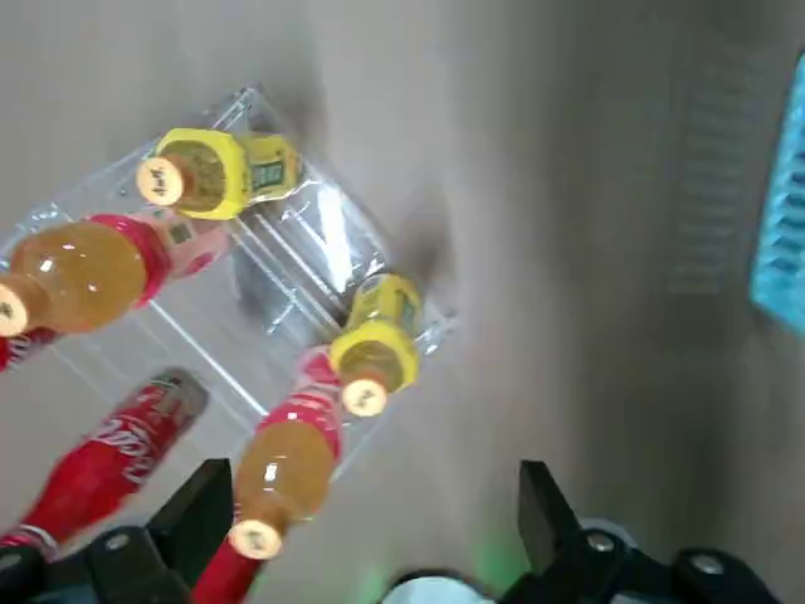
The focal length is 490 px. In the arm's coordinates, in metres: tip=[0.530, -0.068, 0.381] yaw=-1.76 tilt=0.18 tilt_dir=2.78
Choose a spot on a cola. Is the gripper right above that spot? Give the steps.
Cola: pixel (101, 459)
Going straight down, the gripper lands at: (413, 250)
Gap right in the picture ≈ -0.187 m
Gap up in the picture ≈ -0.083 m
Picture right, in the arm's axes = (cos(yaw), sin(yaw)) = (cos(-1.76), sin(-1.76)) = (-0.188, -0.982)
Picture up, in the arm's axes = (-sin(yaw), cos(yaw)) = (0.982, -0.188)
Move = gap right × picture right + gap up × picture up = -0.187 × (-0.188, -0.982) + (-0.083) × (0.982, -0.188) = (-0.046, 0.199) m
Target = tip + move = (0.530, -0.068) + (-0.046, 0.199) = (0.484, 0.131) m
Length of the move = √((-0.046)² + 0.199²) = 0.204 m
Lined up (within 0.02 m)? 0.204 ≥ 0.02, so no
